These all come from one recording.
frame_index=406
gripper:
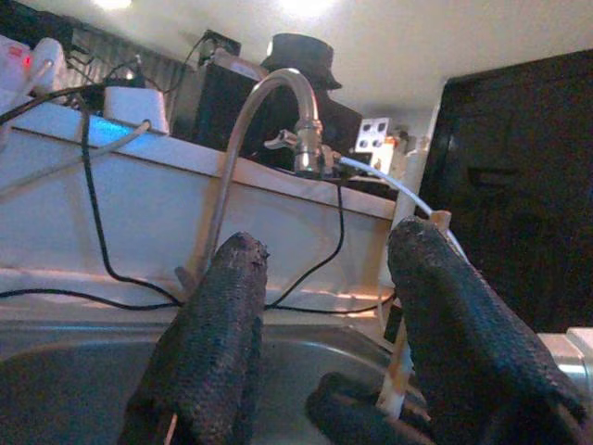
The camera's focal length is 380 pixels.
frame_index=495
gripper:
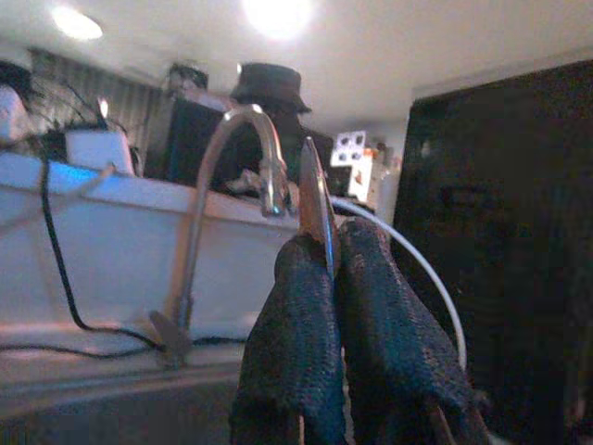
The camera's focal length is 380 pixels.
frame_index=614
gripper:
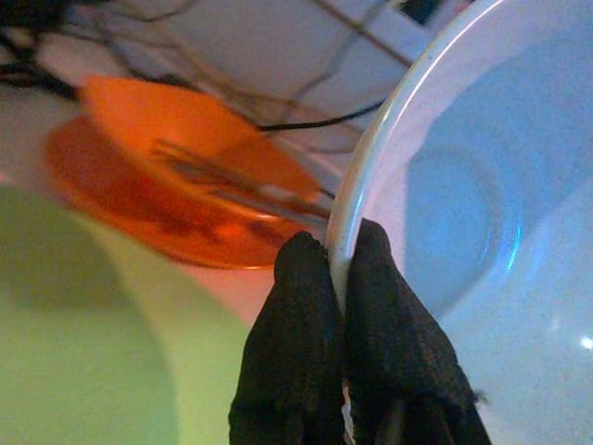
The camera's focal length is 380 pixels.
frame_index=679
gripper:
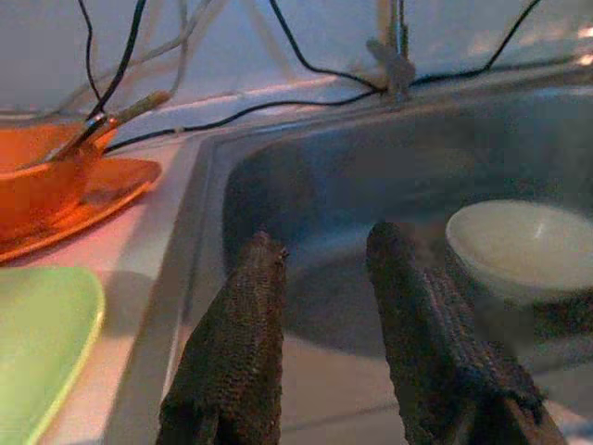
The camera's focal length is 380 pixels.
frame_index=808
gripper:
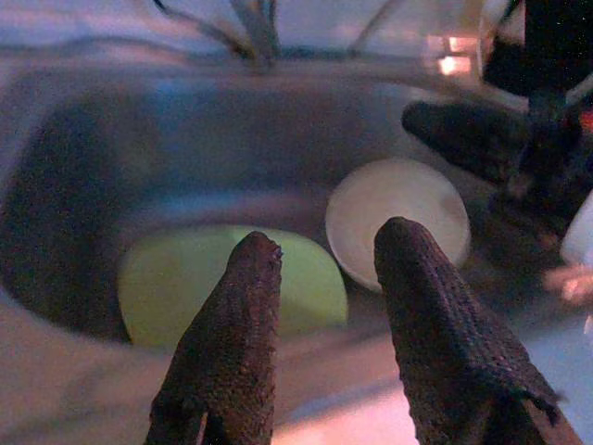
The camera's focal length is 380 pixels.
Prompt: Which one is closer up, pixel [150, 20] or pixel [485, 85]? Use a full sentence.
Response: Weighing pixel [150, 20] against pixel [485, 85] for camera distance, the nearer is pixel [150, 20].

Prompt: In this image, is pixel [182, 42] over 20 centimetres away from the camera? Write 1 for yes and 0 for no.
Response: 1

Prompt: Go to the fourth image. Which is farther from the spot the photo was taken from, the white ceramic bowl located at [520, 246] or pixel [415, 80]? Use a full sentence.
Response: Of the pair the white ceramic bowl located at [520, 246] and pixel [415, 80], the one farther out is pixel [415, 80].

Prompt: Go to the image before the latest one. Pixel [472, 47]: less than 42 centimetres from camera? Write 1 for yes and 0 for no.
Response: 0

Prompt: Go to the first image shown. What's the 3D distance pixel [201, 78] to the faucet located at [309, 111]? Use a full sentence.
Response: The estimated distance from the faucet located at [309, 111] to pixel [201, 78] is 25.6 centimetres.

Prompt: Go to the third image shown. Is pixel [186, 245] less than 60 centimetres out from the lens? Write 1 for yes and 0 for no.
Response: 1

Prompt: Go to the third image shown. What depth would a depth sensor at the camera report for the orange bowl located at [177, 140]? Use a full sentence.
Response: The orange bowl located at [177, 140] is at a depth of 34.4 centimetres.

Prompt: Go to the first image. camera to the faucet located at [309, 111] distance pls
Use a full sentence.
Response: Looking through the camera, the faucet located at [309, 111] is about 36.6 centimetres away.

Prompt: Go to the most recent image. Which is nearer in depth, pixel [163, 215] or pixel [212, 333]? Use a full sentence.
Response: Out of pixel [163, 215] and pixel [212, 333], closest to the camera is pixel [212, 333].

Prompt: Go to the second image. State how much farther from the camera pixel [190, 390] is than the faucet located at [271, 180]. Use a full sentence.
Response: From the viewpoint, pixel [190, 390] is farther than the faucet located at [271, 180] by approximately 12.2 centimetres.

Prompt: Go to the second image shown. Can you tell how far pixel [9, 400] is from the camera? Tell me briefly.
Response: Pixel [9, 400] has a depth from the camera of 36.6 centimetres.

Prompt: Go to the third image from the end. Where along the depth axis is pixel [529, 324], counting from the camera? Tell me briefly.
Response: The z-distance from the camera to pixel [529, 324] is 14.7 centimetres.

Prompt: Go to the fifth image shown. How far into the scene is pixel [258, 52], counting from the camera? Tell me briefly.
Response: The depth of pixel [258, 52] is 46.0 centimetres.

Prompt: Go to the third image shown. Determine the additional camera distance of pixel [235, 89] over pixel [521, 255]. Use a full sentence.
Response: The depth gap between pixel [521, 255] and the farther pixel [235, 89] is 34.6 centimetres.

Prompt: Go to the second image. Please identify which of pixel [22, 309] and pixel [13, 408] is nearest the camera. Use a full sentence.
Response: Between pixel [13, 408] and pixel [22, 309], the nearer to the camera turns out to be pixel [13, 408].

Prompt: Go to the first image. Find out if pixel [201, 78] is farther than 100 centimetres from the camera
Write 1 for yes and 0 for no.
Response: 0

